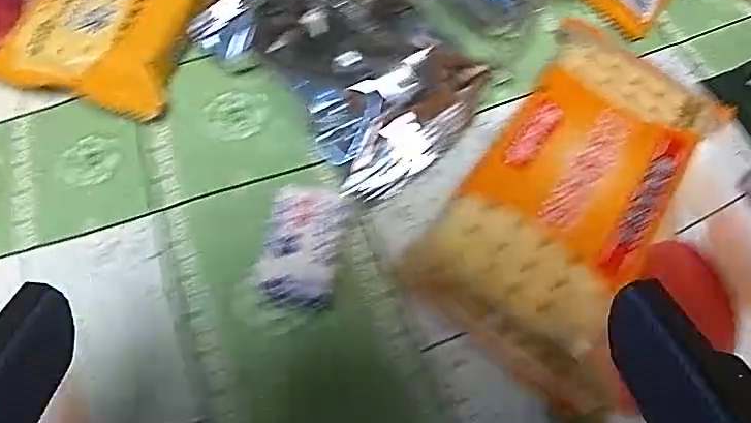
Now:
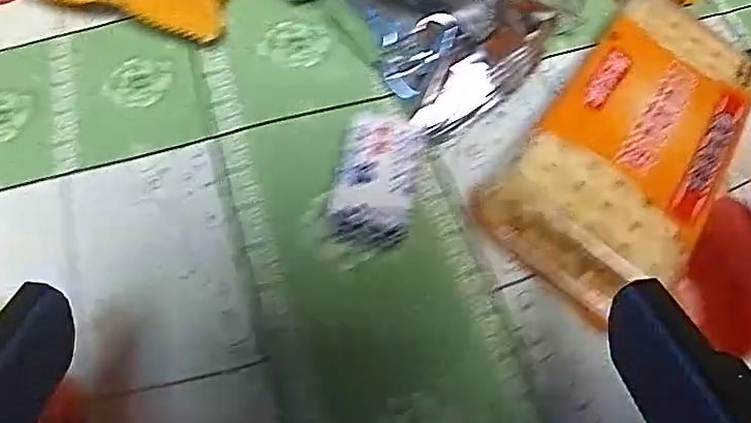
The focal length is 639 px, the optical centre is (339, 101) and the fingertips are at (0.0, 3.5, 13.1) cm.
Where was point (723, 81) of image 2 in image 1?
[662, 124]
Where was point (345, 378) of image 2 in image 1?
out of view
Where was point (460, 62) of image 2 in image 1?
[390, 125]
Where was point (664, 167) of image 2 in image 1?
[592, 221]
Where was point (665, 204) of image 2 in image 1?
[592, 260]
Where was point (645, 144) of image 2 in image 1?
[571, 200]
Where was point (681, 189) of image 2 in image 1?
[611, 243]
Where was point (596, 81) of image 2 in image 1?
[523, 137]
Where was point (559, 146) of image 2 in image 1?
[482, 208]
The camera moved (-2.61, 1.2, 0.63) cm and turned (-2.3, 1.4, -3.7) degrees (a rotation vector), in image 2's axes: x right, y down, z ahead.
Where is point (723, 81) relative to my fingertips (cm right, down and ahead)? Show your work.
Match in image 1: (662, 124)
Lens distortion: too large to triangulate
Depth by eye: about 17.8 cm
Right of the camera: about 12.3 cm
Down from the camera: about -0.6 cm
Offset = (right, down, depth) - fingertips = (12.3, -0.6, 17.8) - (0.0, 3.5, 13.1) = (12.3, -4.1, 4.7) cm
Would closing now pinch that exact spot? no
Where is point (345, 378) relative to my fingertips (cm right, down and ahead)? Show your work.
Match in image 1: out of view, so can't triangulate
Depth by eye: about 14.4 cm
Right of the camera: about 0.1 cm
Down from the camera: about 6.7 cm
Offset = (right, down, depth) - fingertips = (0.1, 6.7, 14.4) - (0.0, 3.5, 13.1) = (0.1, 3.2, 1.3) cm
Would closing now pinch that exact spot? no
